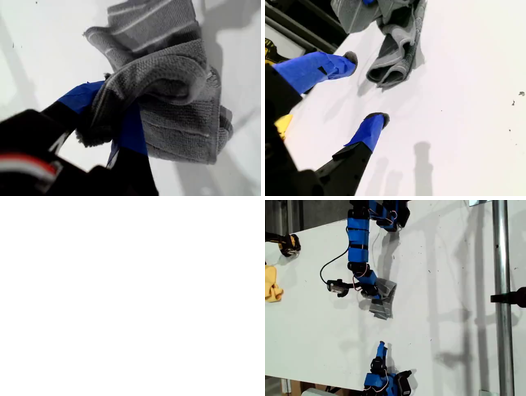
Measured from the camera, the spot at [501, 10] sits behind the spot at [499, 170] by 64 mm.
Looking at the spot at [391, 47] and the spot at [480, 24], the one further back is the spot at [391, 47].
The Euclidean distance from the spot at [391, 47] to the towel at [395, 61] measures 39 mm.
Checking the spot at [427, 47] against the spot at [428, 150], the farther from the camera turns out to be the spot at [427, 47].
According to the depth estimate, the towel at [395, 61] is 269 mm from the camera.
